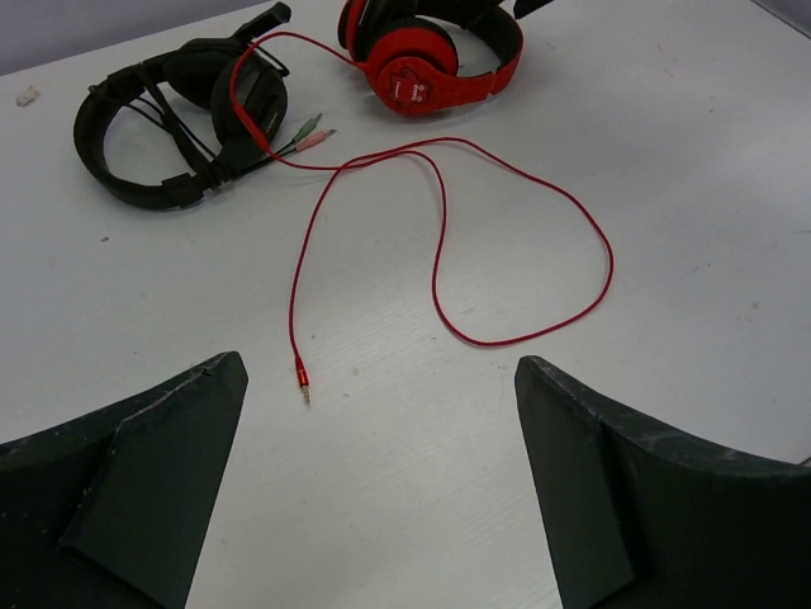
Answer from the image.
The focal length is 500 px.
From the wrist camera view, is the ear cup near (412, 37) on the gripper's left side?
No.
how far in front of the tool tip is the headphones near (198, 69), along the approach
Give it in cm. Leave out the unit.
37.7
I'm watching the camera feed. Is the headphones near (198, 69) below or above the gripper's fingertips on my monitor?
Above.
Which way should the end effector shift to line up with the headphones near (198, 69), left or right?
left
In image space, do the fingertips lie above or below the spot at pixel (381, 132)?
Below.
